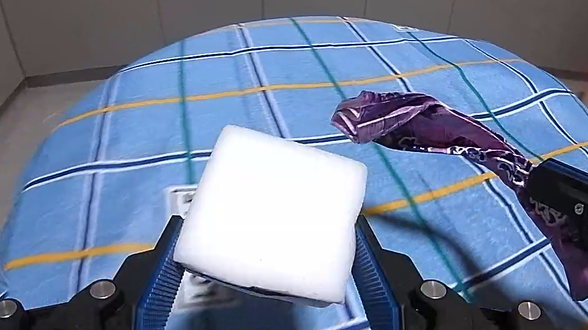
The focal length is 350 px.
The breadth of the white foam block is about 2in.
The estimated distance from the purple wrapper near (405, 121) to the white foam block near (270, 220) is 4in.
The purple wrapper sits 7in from the camera.
